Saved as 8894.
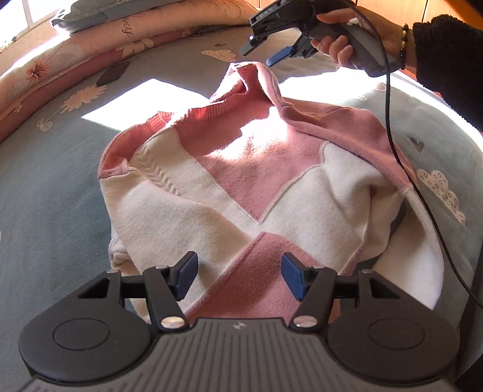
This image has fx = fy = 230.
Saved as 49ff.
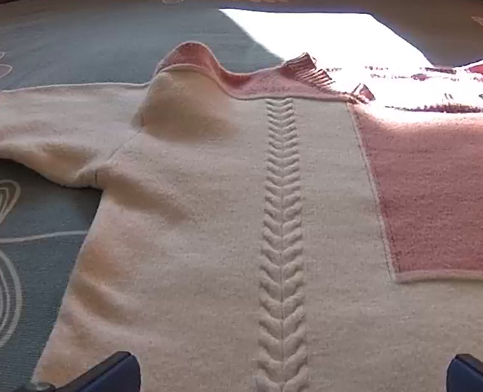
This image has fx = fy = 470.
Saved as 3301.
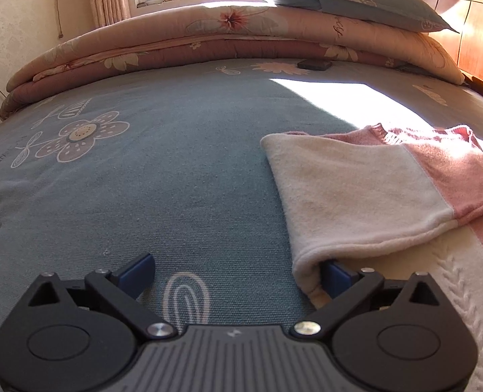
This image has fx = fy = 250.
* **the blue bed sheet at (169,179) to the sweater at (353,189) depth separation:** 3.5 cm
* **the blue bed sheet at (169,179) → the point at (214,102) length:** 20.5 cm
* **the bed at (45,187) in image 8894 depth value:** 28.1 cm
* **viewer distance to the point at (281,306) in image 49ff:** 20.3 cm
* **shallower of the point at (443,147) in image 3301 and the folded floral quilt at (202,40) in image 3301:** the point at (443,147) in image 3301
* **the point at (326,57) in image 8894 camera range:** 53.4 cm
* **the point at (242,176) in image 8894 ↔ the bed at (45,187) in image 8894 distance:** 33.9 cm
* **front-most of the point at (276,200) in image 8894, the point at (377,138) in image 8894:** the point at (276,200) in image 8894
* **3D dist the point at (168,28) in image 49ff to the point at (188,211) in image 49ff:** 38.8 cm
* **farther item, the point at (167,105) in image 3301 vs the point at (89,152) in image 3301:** the point at (167,105) in image 3301
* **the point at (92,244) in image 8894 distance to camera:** 22.9 cm
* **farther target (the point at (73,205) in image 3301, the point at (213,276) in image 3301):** the point at (73,205) in image 3301
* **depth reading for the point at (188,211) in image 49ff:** 26.1 cm
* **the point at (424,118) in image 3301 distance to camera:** 33.1 cm
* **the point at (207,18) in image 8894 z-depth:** 63.9 cm
